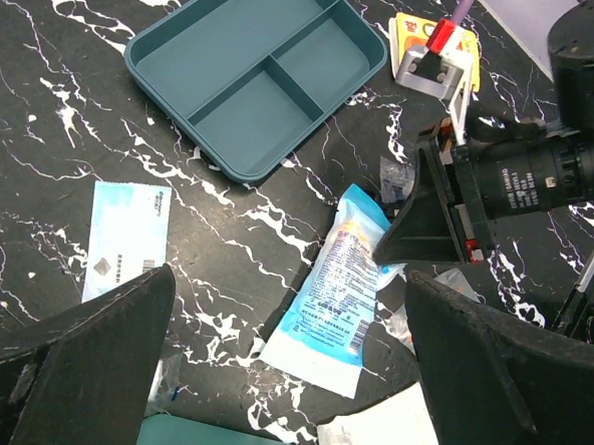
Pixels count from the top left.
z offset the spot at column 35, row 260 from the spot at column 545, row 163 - 49 millimetres
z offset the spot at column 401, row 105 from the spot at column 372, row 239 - 74 millimetres
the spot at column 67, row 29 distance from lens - 334 millimetres
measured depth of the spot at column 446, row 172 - 273 millimetres
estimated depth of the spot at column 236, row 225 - 346 millimetres
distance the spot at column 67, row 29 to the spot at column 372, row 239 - 320 millimetres
